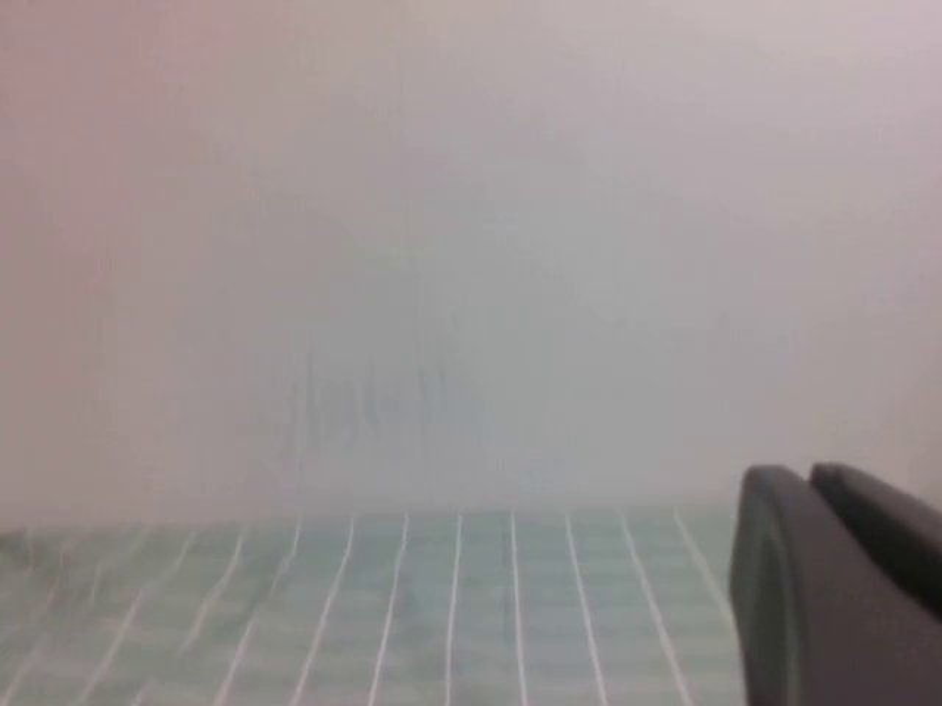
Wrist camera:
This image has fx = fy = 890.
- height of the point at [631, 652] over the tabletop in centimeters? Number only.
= 0.0
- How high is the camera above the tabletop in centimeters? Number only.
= 31.6
